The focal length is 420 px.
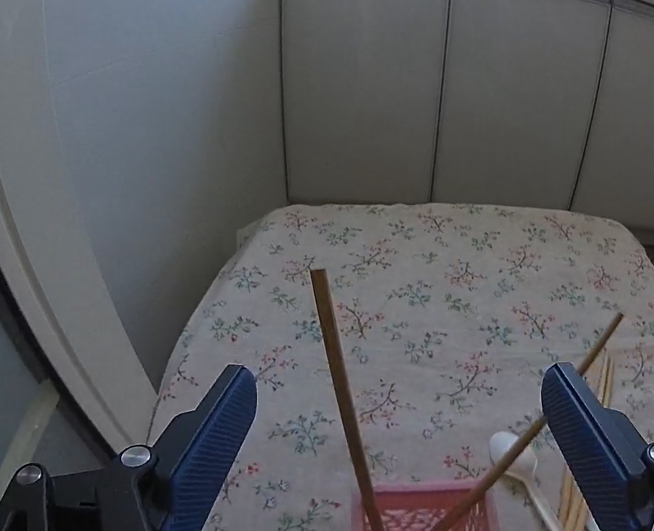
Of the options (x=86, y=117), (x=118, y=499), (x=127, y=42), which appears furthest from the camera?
(x=127, y=42)

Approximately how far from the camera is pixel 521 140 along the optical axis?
0.950 meters

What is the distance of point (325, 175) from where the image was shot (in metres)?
1.121

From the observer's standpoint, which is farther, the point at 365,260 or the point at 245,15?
the point at 245,15

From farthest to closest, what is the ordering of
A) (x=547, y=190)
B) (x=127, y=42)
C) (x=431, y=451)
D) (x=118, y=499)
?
(x=547, y=190) → (x=127, y=42) → (x=431, y=451) → (x=118, y=499)

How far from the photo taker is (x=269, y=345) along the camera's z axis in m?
0.425

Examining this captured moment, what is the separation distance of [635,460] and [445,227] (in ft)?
1.772

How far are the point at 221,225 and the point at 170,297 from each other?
209 mm

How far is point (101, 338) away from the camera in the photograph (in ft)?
0.906

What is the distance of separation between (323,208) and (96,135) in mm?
351

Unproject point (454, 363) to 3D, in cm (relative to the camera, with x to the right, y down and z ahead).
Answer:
(12.3, 9.8, 39.7)

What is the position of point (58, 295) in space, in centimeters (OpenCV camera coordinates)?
(-17.2, 1.9, 22.8)

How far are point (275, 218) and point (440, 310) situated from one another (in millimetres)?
282

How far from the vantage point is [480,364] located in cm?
39.3

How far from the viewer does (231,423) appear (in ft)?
0.328

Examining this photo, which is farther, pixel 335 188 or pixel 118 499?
pixel 335 188

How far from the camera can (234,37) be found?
0.691 m

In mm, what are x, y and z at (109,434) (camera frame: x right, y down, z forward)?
(-169, 125, 272)

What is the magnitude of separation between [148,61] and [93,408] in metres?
0.420

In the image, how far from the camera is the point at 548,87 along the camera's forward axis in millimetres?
855

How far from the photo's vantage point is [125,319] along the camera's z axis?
49.5cm

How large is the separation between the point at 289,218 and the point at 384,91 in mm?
520

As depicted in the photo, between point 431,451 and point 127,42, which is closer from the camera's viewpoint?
point 431,451
